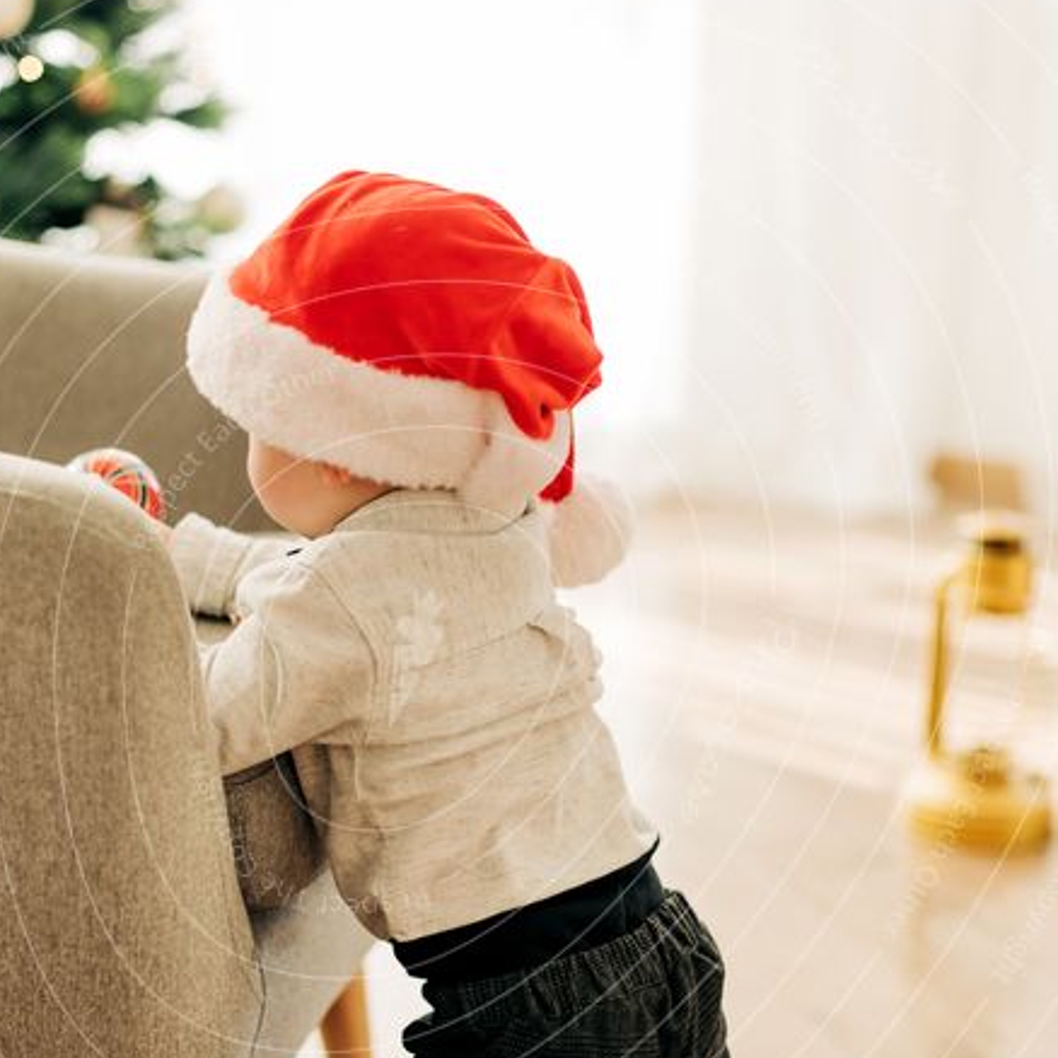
1. The gold lantern located at (977,769) further away than the toddler located at (481,810)? Yes or no?
Yes.
2. Depth of the red santa hat located at (414,353) from the viewer? Use m.
1.70
3. From where the camera is, is the beige knit sweater located at (419,706) the more distant one compared to the spot at pixel (740,783)? Yes or no?
No.
4. Tell me how much more distant the spot at pixel (902,1030) is than the spot at pixel (119,836). Use m.
0.82
5. how far apart the gold lantern located at (977,769) and the red santa hat located at (414,353)
Use m.
1.39
6. Tell me the distance between the camera and the spot at pixel (228,730). Use m.
1.72
